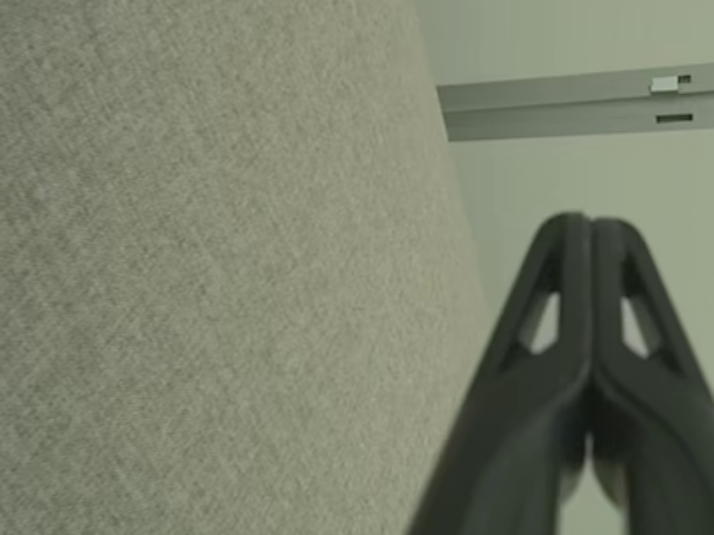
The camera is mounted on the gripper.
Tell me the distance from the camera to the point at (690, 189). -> 746 mm.
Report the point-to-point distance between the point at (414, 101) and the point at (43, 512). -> 242 mm.
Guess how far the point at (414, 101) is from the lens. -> 378 mm.
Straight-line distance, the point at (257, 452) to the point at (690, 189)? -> 609 mm.
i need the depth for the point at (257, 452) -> 248 mm.
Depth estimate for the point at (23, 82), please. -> 175 mm.
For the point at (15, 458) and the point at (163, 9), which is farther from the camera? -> The point at (163, 9).
